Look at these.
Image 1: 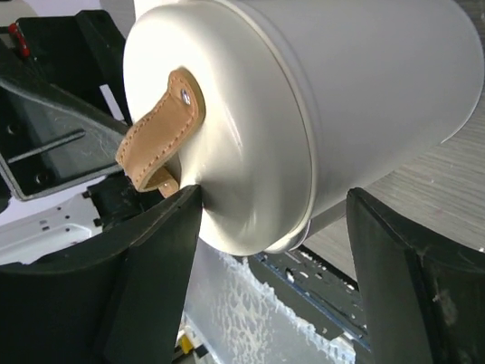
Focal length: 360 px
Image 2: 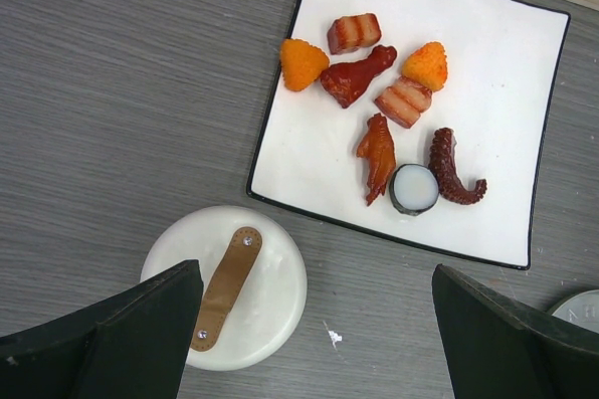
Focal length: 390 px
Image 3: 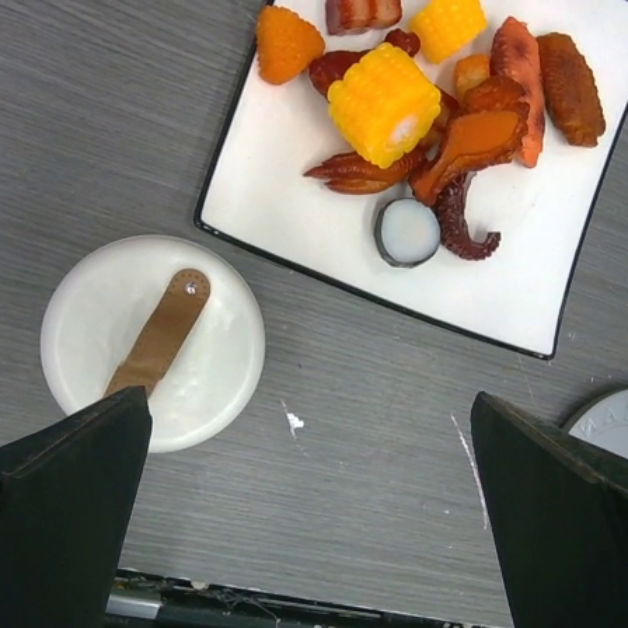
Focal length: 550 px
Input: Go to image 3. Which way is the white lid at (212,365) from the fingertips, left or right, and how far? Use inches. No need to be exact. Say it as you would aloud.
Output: Left: two inches.
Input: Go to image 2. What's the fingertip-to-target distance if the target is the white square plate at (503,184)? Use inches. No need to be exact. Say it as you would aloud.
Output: Eight inches.
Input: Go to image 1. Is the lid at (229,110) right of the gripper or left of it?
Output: Left.
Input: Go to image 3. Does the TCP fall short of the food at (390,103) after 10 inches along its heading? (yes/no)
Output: No.
